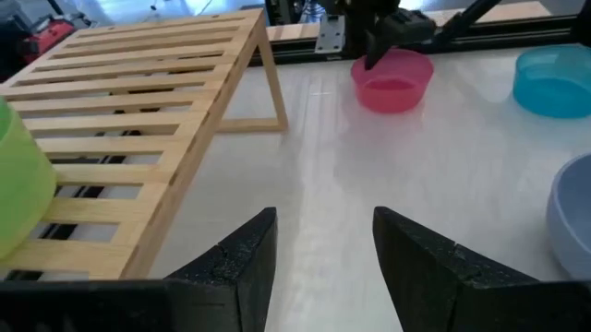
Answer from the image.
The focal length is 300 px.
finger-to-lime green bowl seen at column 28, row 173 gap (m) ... 0.145
